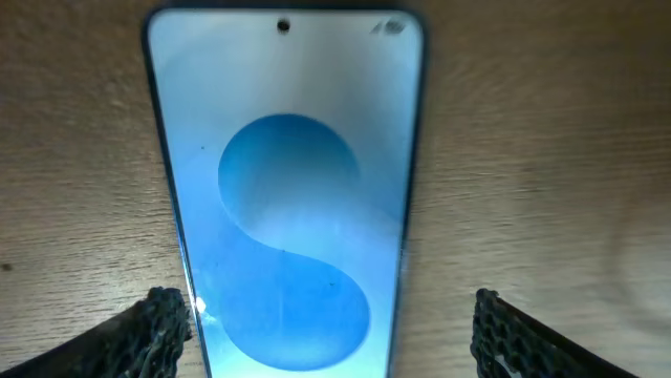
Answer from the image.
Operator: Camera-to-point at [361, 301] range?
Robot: From the lens, the point at [361, 301] is about 13.1 centimetres away.
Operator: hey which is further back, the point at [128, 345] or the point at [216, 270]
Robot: Of the point at [128, 345] and the point at [216, 270], the one farther from the camera is the point at [216, 270].
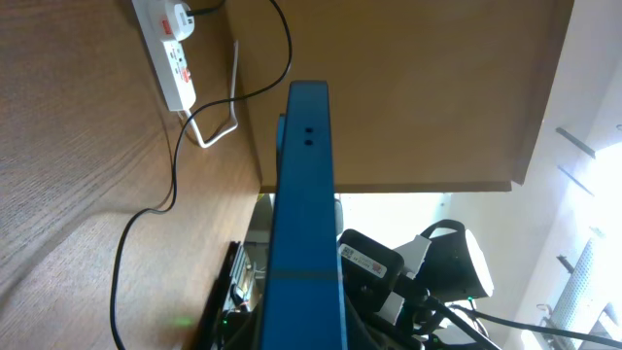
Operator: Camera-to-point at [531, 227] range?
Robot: From the lens, the point at [531, 227] is about 282.2 centimetres away.
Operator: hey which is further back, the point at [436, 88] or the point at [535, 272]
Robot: Of the point at [436, 88] and the point at [535, 272], the one farther from the camera is the point at [535, 272].
